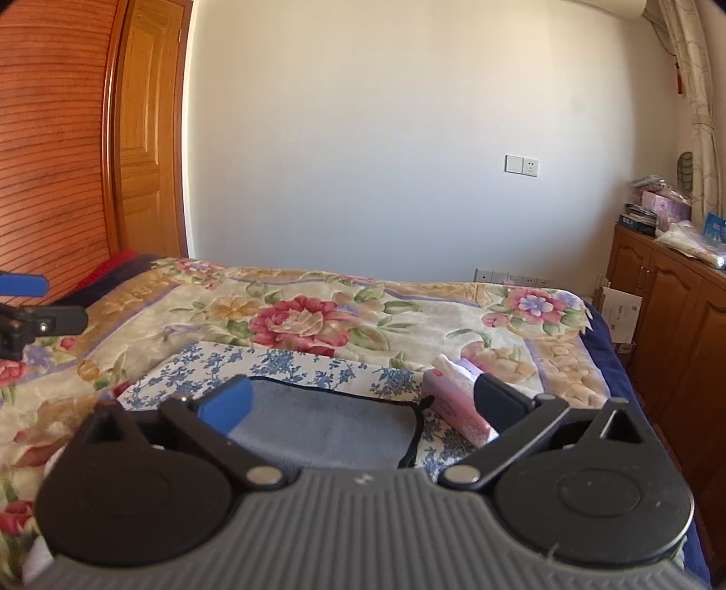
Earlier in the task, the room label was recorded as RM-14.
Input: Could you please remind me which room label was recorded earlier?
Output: RM-14
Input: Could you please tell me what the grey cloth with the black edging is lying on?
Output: It is lying on a white cloth with a blue floral pattern.
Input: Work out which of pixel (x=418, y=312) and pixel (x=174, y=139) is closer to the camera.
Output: pixel (x=418, y=312)
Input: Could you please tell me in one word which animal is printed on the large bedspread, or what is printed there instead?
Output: Flowers
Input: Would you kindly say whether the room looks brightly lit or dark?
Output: Brightly lit
